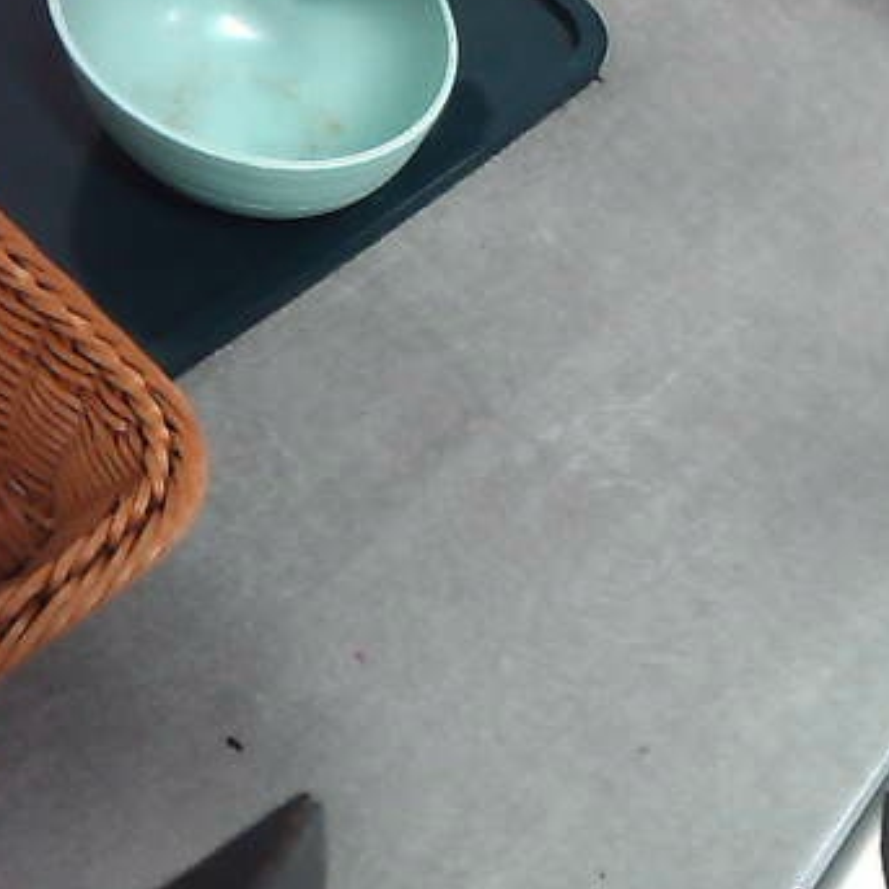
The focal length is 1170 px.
The estimated depth of the bowl @ 273,92 from the camera is 41.8 cm.
The basket @ 22,454 lies ahead of the gripper tips, along the gripper axis, by 21.1 cm.
Lining my fingers up with the basket @ 22,454 takes a sideways move of 16.4 cm left.
